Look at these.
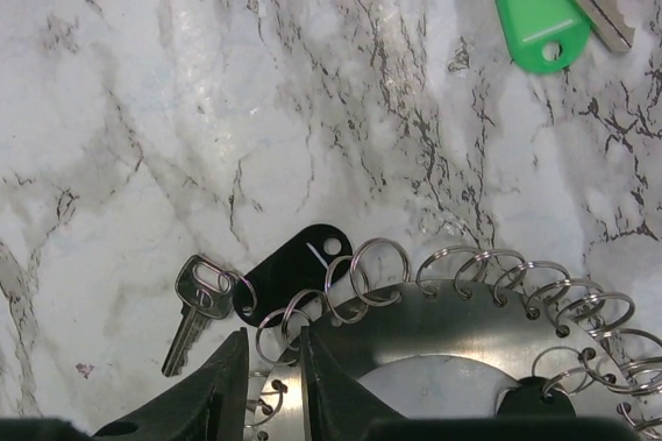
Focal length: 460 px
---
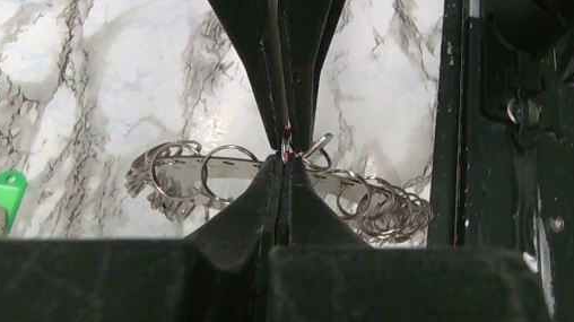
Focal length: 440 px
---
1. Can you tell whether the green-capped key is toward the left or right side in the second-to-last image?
right
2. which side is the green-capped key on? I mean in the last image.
left
